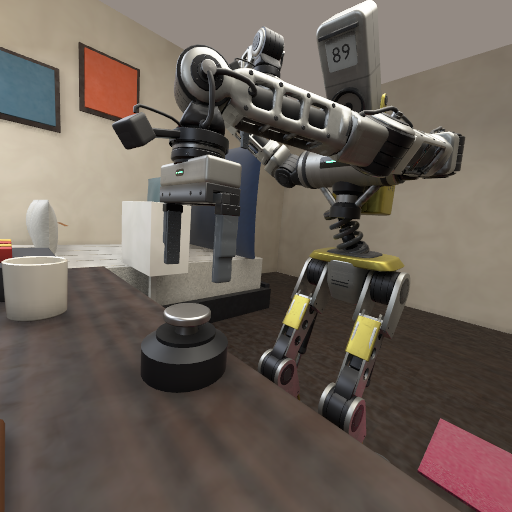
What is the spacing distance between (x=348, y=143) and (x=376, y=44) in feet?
1.585

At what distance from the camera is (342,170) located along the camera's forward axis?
28.00 inches

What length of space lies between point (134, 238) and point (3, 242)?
1.128m

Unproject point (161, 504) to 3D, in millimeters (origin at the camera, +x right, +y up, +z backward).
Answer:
(-66, -172, -176)

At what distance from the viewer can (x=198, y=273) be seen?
217.8cm

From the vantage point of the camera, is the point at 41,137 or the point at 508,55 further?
the point at 508,55

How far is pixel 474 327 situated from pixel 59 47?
16.141 feet

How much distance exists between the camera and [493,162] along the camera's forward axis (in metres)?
2.666

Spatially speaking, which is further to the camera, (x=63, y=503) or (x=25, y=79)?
(x=25, y=79)

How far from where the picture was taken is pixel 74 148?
247.4 cm

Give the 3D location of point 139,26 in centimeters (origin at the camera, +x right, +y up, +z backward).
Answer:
(-123.7, 243.8, -269.2)

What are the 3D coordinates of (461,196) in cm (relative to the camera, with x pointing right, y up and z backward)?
(232.2, 67.2, -286.4)

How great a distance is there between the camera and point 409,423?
1270mm

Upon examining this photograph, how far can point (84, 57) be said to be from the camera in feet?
7.843

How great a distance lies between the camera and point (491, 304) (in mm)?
2718

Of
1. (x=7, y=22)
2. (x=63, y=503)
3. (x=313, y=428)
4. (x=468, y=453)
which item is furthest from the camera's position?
(x=7, y=22)

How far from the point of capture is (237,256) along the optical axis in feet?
8.794

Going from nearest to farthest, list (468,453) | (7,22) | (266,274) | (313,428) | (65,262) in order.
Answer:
1. (313,428)
2. (65,262)
3. (468,453)
4. (7,22)
5. (266,274)

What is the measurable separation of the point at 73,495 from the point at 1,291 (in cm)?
49.9

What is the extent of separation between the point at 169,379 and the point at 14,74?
3.079 meters

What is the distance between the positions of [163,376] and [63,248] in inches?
101.86

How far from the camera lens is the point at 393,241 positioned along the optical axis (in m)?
3.388

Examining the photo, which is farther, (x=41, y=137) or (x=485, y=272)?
(x=485, y=272)
